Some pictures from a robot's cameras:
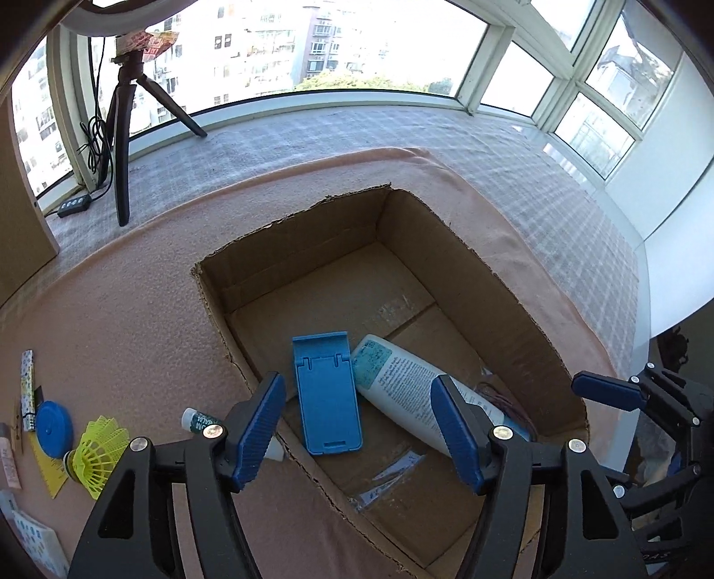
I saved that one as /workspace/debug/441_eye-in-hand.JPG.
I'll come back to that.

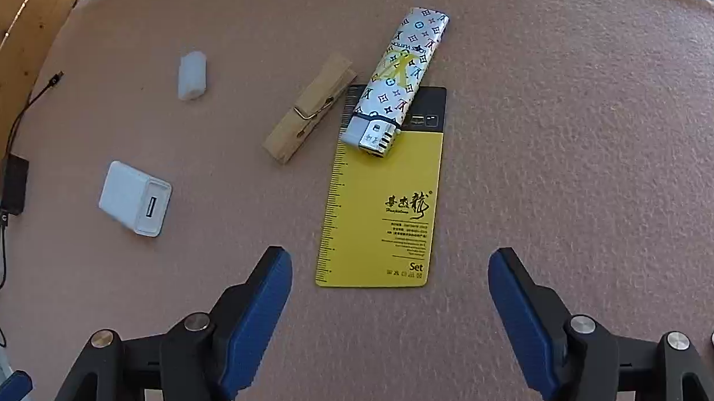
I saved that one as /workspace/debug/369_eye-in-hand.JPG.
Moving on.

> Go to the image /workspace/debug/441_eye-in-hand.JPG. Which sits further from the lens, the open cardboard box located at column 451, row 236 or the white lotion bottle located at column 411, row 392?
That would be the open cardboard box.
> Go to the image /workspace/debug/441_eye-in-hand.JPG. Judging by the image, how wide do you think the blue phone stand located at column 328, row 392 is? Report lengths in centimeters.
Approximately 3.6 cm.
